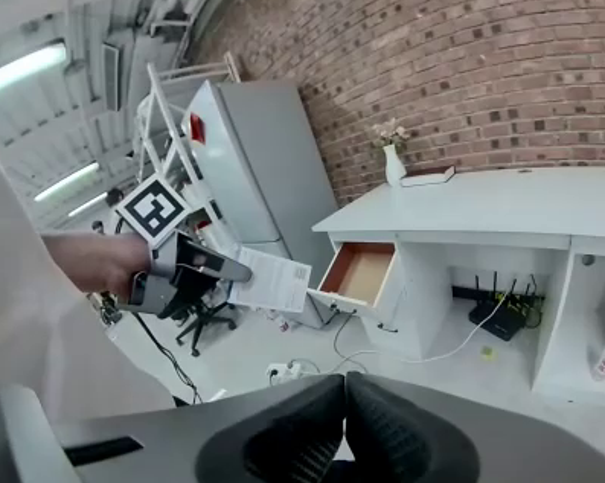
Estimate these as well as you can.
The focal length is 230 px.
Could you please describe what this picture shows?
A wide-angle view from a gripper shows a person's arm with another gripper device holding a sheet of paper near a white desk with an open drawer, with a tall grey cabinet or fridge and a brick wall behind.
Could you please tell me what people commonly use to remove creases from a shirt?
An iron
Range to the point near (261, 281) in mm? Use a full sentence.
From the viewpoint of this photo, the point near (261, 281) is 355 mm away.
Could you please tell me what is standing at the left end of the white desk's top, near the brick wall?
A white vase with flowers
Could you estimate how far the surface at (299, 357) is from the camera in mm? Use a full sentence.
The image puts the surface at (299, 357) at a depth of 1338 mm.
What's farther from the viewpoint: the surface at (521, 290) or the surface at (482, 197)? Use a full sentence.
Between the surface at (482, 197) and the surface at (521, 290), the one that lies farther from the camera is the surface at (521, 290).
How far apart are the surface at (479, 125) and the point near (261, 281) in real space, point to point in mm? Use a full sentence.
The real-world distance between the surface at (479, 125) and the point near (261, 281) is approximately 1083 mm.
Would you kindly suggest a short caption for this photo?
Handling paper beside an open drawer
